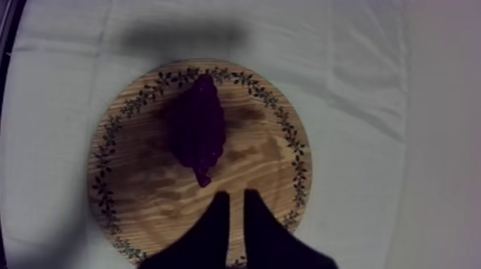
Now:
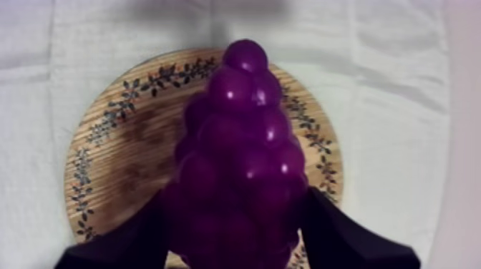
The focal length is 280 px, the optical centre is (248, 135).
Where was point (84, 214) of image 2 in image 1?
[102, 171]
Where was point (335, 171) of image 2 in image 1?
[306, 169]
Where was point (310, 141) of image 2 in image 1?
[288, 142]
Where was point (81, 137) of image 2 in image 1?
[116, 108]
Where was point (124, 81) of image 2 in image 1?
[160, 72]
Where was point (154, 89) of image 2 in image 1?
[180, 82]
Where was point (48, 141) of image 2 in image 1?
[85, 106]
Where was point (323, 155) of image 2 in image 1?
[298, 155]
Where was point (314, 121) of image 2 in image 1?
[293, 127]
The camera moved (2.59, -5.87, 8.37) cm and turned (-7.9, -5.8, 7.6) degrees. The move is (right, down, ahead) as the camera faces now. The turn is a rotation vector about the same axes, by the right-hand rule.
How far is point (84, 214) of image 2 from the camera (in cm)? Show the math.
In image 1: (102, 171)
Lens distortion: too large to triangulate
Depth by eye ≈ 24.0 cm
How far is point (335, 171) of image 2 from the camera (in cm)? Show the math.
In image 1: (306, 169)
Lens distortion: small
Without the rotation = (306, 169) rotated by (7.9, 5.8, -7.6) degrees = (337, 121)
Parallax in y = 121 - 171 = -50 px
Pixels from centre = 121 - 135 = -14 px
Depth = (focal length * move down - pixels from centre * move ahead) / parallax = (280 * (-5.87) - (-14) * 8.37) / (-50) = (-1643.6 - (-117.18)) / (-50) = -1526.42 / (-50) = 30.5 cm
